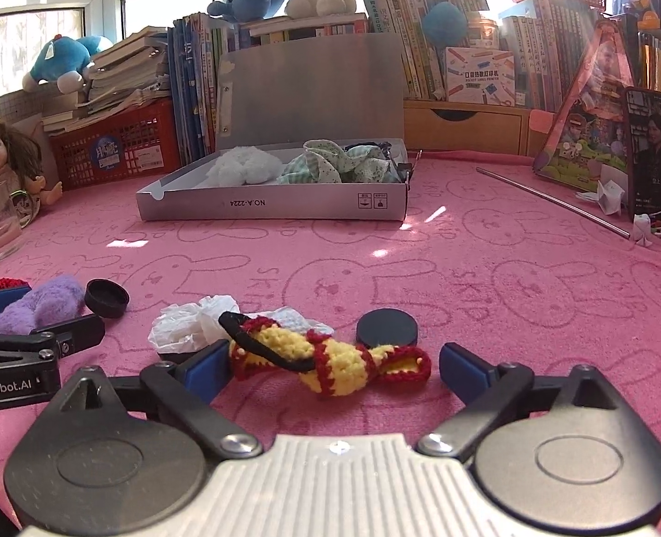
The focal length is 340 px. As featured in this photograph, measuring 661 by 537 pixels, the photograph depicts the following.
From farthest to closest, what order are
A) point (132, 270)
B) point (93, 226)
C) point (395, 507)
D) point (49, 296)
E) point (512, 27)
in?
point (512, 27) > point (93, 226) > point (132, 270) > point (49, 296) > point (395, 507)

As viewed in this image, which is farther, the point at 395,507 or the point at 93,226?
the point at 93,226

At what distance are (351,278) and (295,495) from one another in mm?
193

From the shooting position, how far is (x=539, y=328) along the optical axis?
6.82 inches

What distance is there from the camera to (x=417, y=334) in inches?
6.83

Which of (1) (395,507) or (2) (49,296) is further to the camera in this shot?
(2) (49,296)

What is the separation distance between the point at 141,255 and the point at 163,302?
95 millimetres

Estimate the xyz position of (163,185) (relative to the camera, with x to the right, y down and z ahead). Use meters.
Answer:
(-0.214, -0.105, 0.396)

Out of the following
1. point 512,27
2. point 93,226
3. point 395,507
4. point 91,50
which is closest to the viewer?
point 395,507

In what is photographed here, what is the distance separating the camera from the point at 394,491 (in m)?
0.045

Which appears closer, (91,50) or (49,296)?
(49,296)

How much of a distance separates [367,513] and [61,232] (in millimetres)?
523

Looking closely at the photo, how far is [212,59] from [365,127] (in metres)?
0.313

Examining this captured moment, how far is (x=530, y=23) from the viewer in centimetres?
39.1

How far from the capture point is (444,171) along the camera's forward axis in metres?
0.445

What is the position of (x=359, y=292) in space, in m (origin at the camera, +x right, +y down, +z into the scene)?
(0.019, 0.015, 0.221)

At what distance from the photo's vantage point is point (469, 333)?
0.178m

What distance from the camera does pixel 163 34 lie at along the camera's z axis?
475 mm

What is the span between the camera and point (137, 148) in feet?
1.890

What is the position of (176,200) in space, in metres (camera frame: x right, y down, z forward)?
(-0.165, -0.072, 0.338)

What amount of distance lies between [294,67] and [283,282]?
430mm

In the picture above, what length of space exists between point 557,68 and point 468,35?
174 millimetres

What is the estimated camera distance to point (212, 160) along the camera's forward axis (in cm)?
50.7
